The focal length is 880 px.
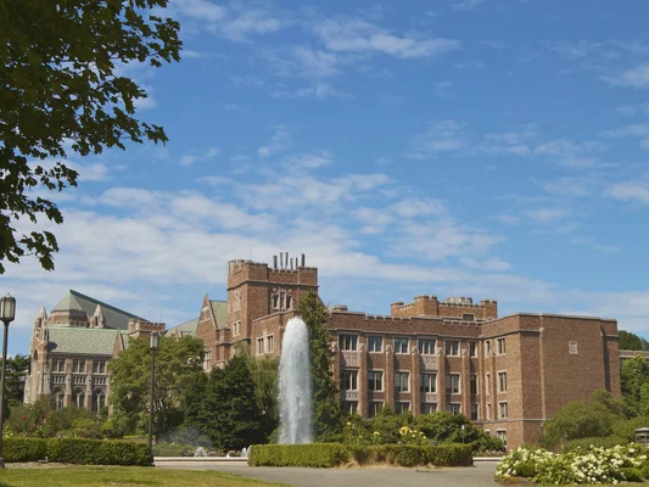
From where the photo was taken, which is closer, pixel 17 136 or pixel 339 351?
pixel 17 136

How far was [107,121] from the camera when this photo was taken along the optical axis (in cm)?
1153

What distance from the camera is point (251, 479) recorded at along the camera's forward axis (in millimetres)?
21369

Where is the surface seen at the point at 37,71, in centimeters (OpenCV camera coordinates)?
(-292, -175, 894)

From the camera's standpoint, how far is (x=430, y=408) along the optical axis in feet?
238

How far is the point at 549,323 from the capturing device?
70.9m

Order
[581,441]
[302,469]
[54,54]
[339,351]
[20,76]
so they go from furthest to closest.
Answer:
[339,351], [581,441], [302,469], [54,54], [20,76]

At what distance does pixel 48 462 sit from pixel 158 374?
46072 mm

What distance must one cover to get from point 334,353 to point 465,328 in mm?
16211

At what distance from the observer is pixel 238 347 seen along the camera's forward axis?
2962 inches

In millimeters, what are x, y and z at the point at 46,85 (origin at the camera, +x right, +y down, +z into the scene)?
(-3162, -1796, 10030)

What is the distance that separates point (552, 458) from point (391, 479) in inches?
171

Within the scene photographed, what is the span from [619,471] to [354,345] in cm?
4692

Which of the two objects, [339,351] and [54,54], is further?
[339,351]

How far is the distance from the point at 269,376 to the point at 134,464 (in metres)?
37.8

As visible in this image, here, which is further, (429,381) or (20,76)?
(429,381)

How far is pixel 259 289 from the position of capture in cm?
7887

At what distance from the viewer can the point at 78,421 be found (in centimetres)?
7772

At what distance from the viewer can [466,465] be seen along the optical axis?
112ft

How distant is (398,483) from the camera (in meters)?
22.7

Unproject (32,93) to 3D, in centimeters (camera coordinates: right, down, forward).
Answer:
(-292, -150, 880)

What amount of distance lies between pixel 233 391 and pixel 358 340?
13.7m

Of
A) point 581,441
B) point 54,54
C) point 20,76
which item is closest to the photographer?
point 20,76
